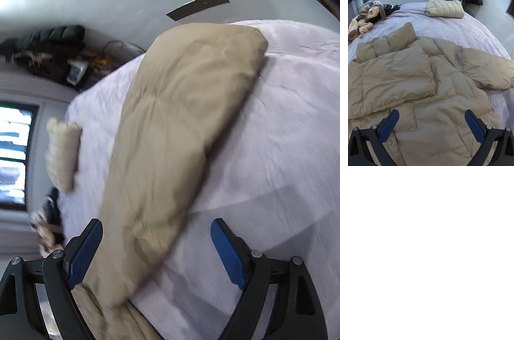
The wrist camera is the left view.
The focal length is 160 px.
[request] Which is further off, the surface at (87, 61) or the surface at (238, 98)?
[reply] the surface at (87, 61)
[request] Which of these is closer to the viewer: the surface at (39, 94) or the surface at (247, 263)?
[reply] the surface at (247, 263)
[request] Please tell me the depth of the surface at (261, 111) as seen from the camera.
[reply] 7.5 centimetres
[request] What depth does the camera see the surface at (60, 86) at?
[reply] 111.5 centimetres
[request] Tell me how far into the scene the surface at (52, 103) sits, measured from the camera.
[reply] 123.5 centimetres
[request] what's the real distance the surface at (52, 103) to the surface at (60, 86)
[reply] 24.5 centimetres
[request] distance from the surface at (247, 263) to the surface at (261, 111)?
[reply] 7.8 centimetres
